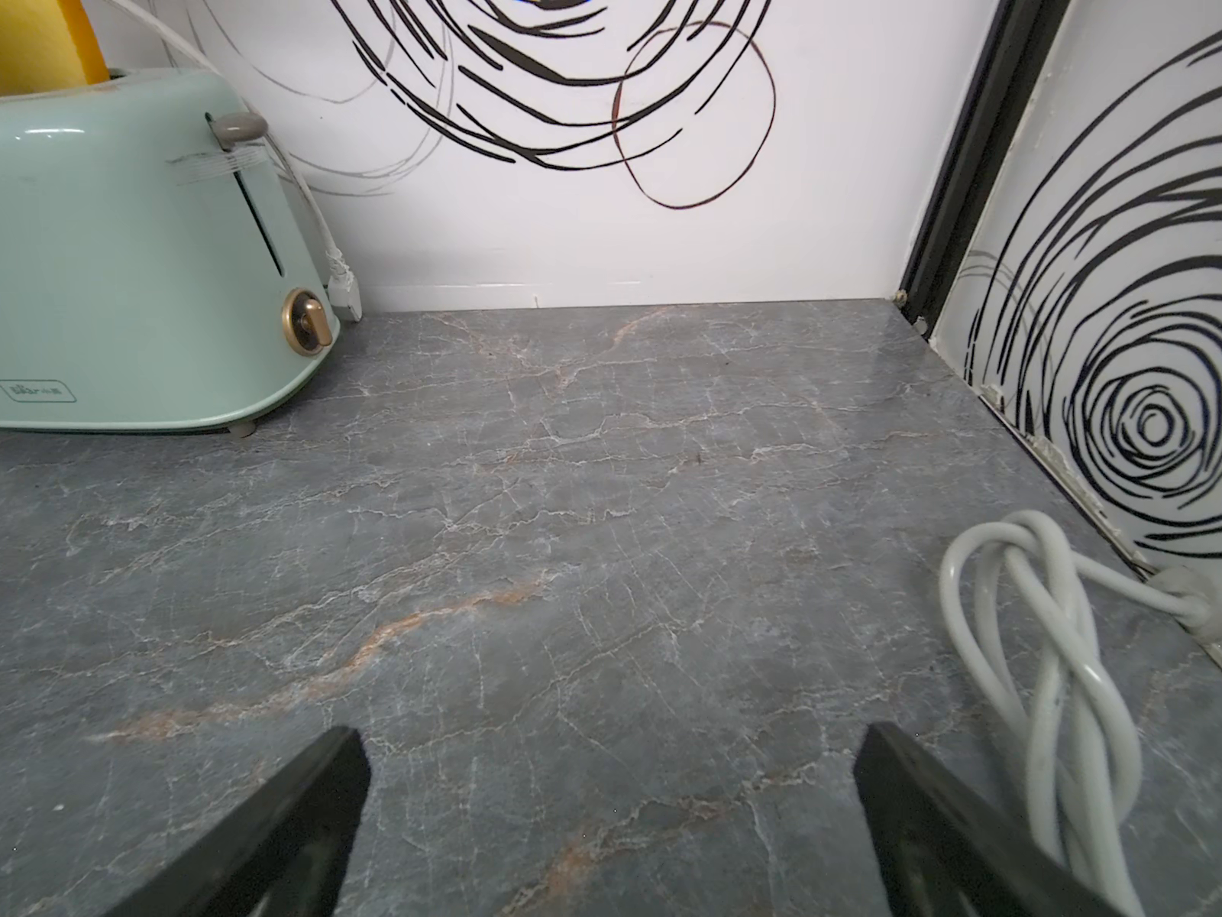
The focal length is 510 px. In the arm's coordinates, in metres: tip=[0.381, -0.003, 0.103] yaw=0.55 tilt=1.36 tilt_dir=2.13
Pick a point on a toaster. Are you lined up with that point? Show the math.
Toaster: at (117, 297)
Going straight down, the gripper lands at: (630, 898)
Offset right in the picture ≈ -0.247 m
Offset up in the picture ≈ 0.196 m
Picture right, in the arm's axes = (cos(yaw), sin(yaw)) = (cos(0.55), sin(0.55)) = (0.853, 0.523)
Picture up, in the arm's axes = (-sin(yaw), cos(yaw)) = (-0.523, 0.853)
Move = offset right × picture right + offset up × picture up = -0.247 × (0.853, 0.523) + 0.196 × (-0.523, 0.853) = (-0.313, 0.038) m
Goal = tip + move = (0.381, -0.003) + (-0.313, 0.038) = (0.068, 0.035) m
Length of the move = √((-0.313)² + 0.038²) = 0.315 m
Lined up (within 0.02 m)? 0.315 ≥ 0.02, so no
